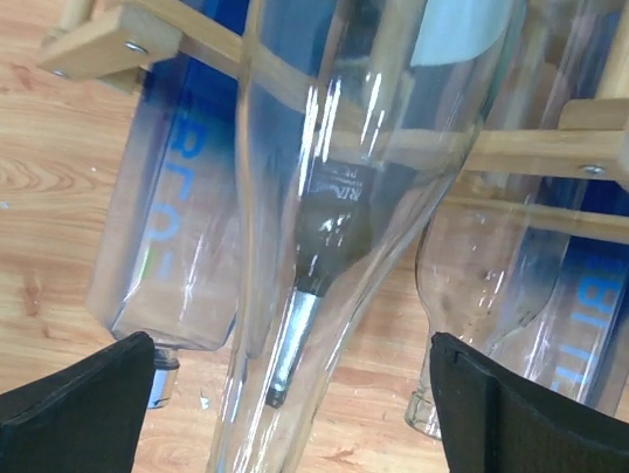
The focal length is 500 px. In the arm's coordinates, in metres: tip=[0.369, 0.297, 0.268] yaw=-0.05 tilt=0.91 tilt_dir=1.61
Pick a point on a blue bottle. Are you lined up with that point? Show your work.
Blue bottle: pixel (603, 304)
Going straight down, the gripper lands at: (292, 343)
Error right in the image ≈ 0.173 m
Error up in the image ≈ 0.009 m
Image right, in the arm's axes = (cos(yaw), sin(yaw)) = (cos(-0.05), sin(-0.05)) = (0.999, -0.050)
Image up, in the arm's axes = (-sin(yaw), cos(yaw)) = (0.050, 0.999)
Move = error right × image right + error up × image up = 0.173 × (0.999, -0.050) + 0.009 × (0.050, 0.999) = (0.173, 0.000) m
Target = tip + move = (0.369, 0.297) + (0.173, 0.000) = (0.542, 0.297) m
Length of the move = √(0.173² + 0.000²) = 0.173 m
Lined up (within 0.02 m)? 0.173 ≥ 0.02, so no
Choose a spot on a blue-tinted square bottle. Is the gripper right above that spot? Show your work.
Blue-tinted square bottle: pixel (171, 223)
Going straight down, the gripper lands at: (292, 343)
Error right in the image ≈ -0.064 m
Error up in the image ≈ 0.046 m
Image right, in the arm's axes = (cos(yaw), sin(yaw)) = (cos(-0.05), sin(-0.05)) = (0.999, -0.050)
Image up, in the arm's axes = (-sin(yaw), cos(yaw)) = (0.050, 0.999)
Move = error right × image right + error up × image up = -0.064 × (0.999, -0.050) + 0.046 × (0.050, 0.999) = (-0.062, 0.049) m
Target = tip + move = (0.369, 0.297) + (-0.062, 0.049) = (0.307, 0.346) m
Length of the move = √((-0.062)² + 0.049²) = 0.079 m
Lined up (within 0.02 m)? 0.079 ≥ 0.02, so no
